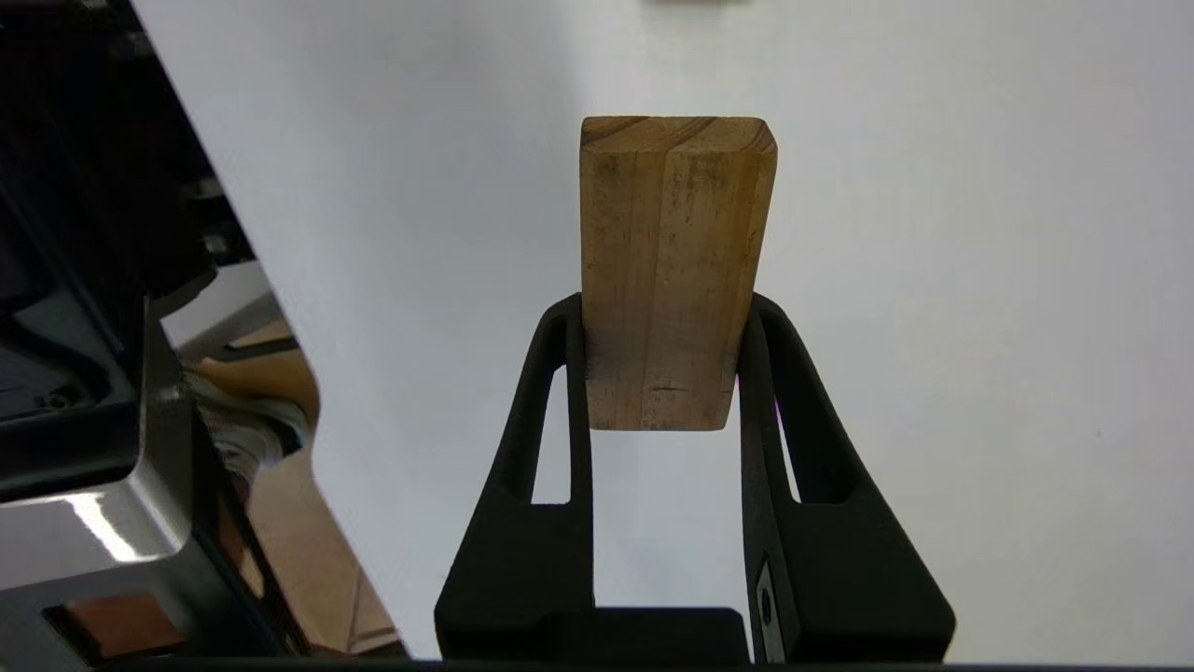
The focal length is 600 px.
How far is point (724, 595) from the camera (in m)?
0.39
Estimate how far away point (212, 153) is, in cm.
23.7
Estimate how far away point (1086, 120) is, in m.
0.28
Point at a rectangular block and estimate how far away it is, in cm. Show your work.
Location: (672, 271)
Edge pixels: (581, 273), (756, 273)
Apparent span = 756 - 581 = 175 px
True span ≈ 3.2 cm
Depth = focal length × true span / apparent span = 600 × 3.2 / 175 = 11.0 cm
